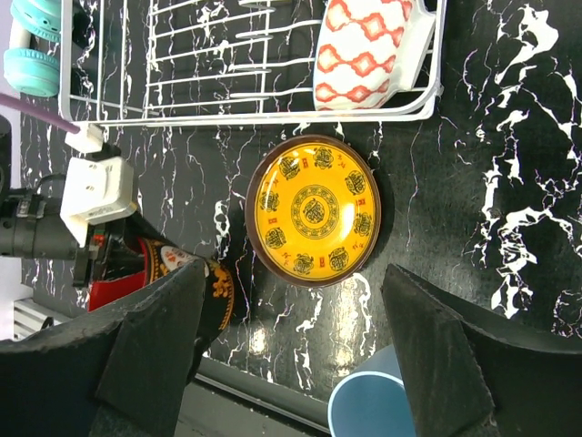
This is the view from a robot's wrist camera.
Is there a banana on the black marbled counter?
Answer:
No, there is no banana on the counter.
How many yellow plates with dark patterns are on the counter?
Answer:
There is one yellow plate with dark patterns on the counter.
How far is it from the fingertips to the orange-lattice bowl at pixel <364, 45>?
Answer:
The fingertips are 144 mm from the orange-lattice bowl at pixel <364, 45>.
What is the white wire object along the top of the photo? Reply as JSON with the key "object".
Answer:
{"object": "dish rack"}
